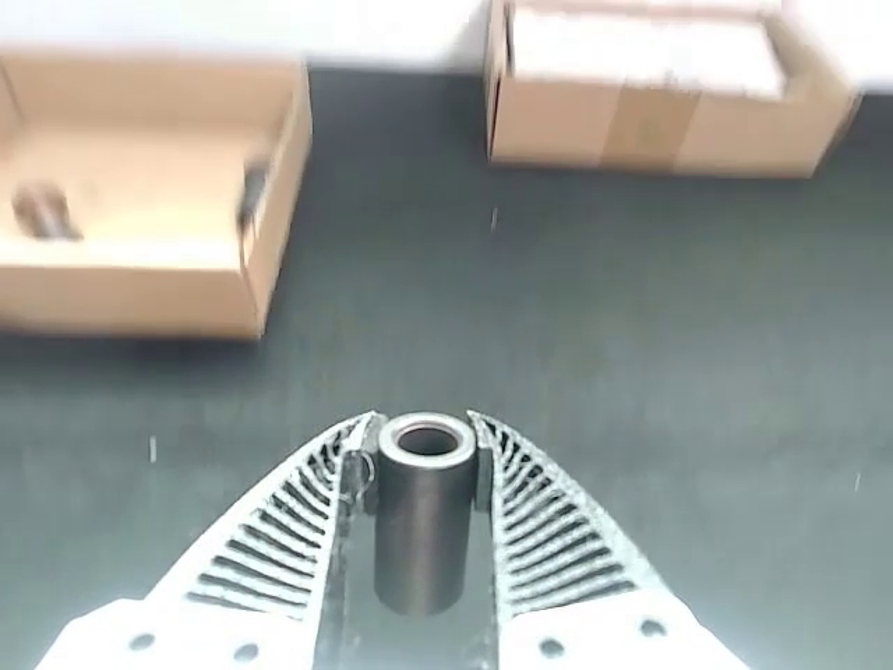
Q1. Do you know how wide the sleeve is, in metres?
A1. 0.019 m

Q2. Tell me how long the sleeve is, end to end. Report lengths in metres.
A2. 0.042 m

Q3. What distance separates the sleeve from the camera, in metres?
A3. 0.120 m

